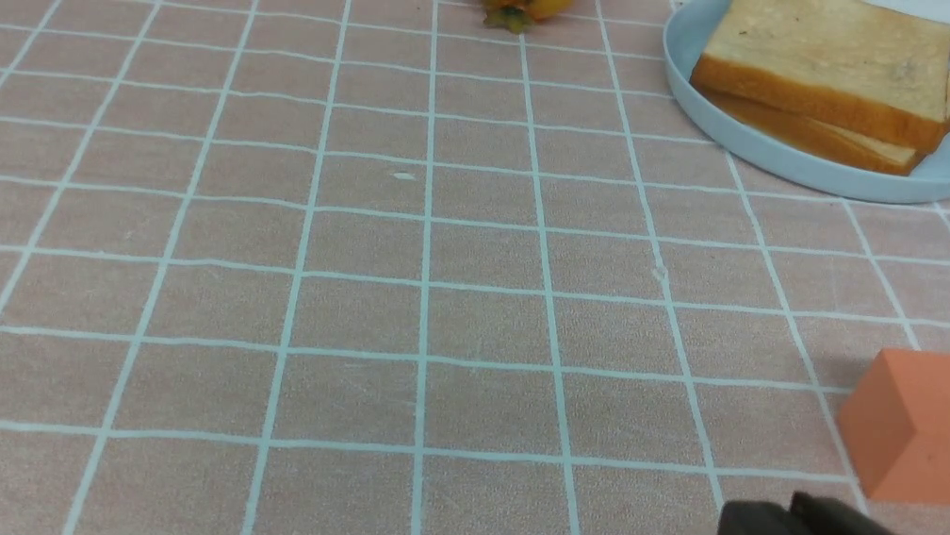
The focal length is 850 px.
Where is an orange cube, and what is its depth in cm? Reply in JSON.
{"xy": [921, 430], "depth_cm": 26.6}
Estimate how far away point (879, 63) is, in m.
0.415
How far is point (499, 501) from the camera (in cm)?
27.2
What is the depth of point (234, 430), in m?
0.280
